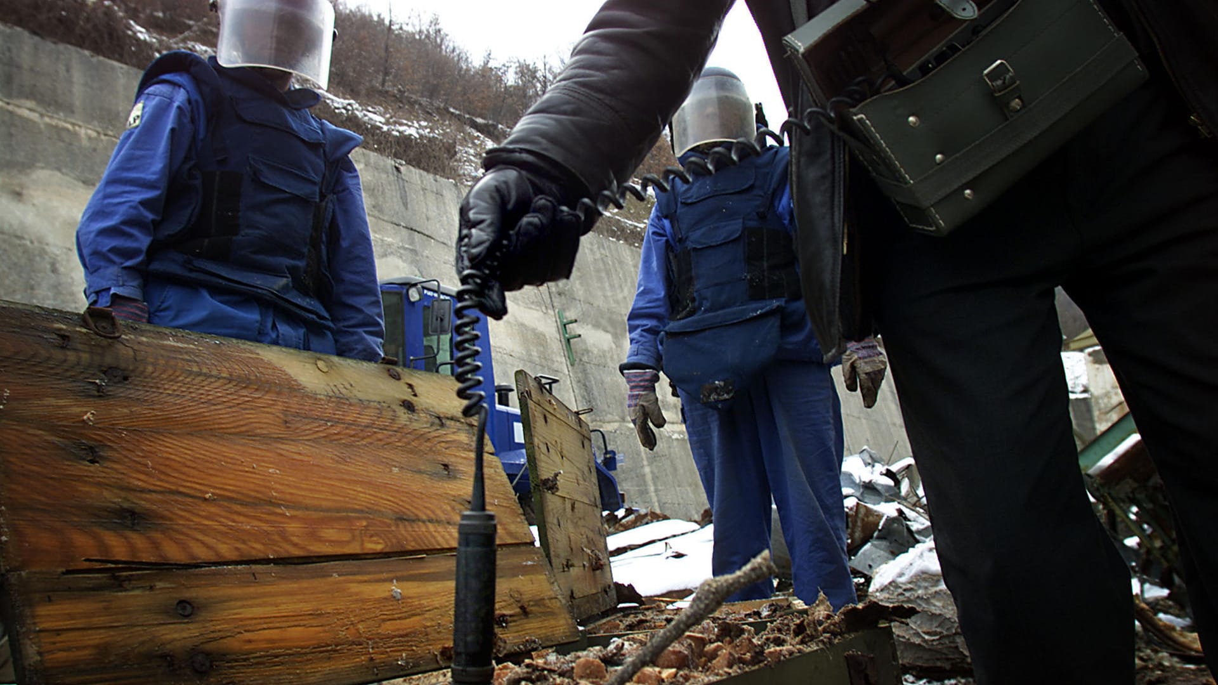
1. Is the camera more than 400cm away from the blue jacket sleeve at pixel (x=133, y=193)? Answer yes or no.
No
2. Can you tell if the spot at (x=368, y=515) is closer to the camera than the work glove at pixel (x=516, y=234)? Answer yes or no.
No
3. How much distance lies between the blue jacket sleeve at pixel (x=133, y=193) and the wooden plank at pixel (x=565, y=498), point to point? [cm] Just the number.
125.4
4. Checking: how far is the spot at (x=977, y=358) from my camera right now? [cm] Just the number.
143.3
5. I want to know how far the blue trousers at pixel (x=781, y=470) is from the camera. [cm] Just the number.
315.5
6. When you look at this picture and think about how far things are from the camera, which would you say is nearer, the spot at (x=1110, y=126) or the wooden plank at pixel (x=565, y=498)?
spot at (x=1110, y=126)
